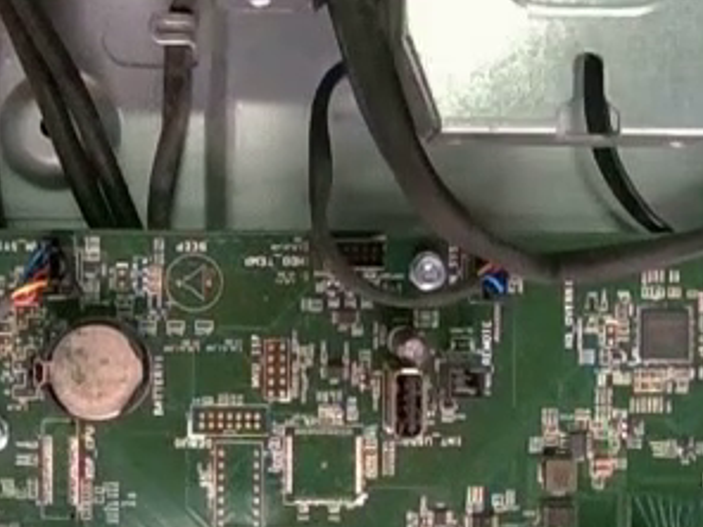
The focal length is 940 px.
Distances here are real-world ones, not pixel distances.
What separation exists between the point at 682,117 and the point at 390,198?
3.83 inches

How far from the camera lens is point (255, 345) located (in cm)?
20.2

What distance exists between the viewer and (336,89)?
0.715 feet

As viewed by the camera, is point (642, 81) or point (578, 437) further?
point (578, 437)

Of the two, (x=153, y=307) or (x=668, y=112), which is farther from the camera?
(x=153, y=307)

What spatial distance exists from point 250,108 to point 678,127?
0.113 meters

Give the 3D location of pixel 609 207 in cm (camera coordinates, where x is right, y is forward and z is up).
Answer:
(5.9, 22.1, 1.3)

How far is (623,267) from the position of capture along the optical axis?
198 millimetres

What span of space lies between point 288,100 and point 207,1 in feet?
0.096

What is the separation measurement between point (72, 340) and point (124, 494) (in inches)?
1.40

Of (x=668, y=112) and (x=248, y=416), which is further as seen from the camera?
(x=248, y=416)

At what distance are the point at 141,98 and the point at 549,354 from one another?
0.357 ft

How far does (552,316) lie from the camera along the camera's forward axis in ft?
0.679

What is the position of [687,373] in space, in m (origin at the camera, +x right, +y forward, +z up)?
(0.072, 0.209, -0.024)

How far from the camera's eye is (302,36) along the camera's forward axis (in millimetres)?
217

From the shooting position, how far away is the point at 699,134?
12.7cm

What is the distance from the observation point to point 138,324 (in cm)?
20.0

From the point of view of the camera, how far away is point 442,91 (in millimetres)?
123

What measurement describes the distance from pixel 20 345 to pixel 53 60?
0.063 m

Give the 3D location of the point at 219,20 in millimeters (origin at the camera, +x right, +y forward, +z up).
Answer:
(-31, 216, 56)

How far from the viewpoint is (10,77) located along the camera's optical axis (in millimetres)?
213
